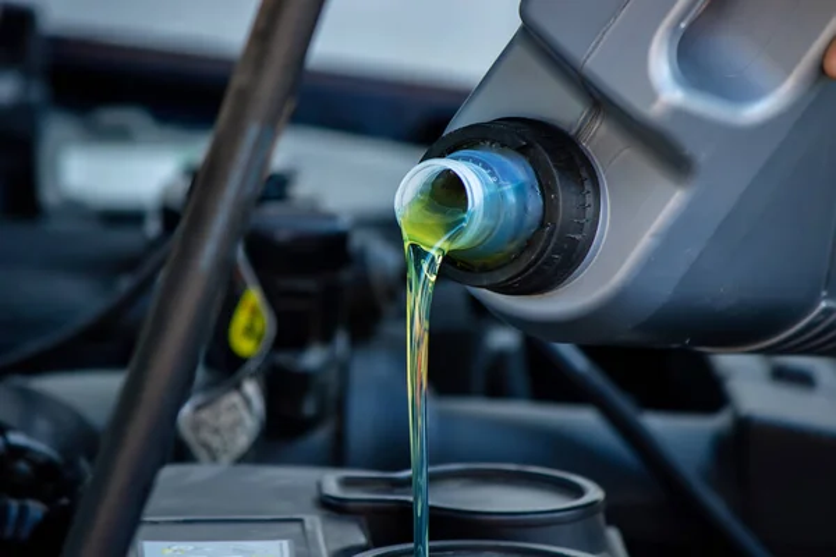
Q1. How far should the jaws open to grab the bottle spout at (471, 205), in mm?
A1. Somewhere near 40 mm.

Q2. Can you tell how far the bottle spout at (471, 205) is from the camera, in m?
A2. Approximately 0.696 m.

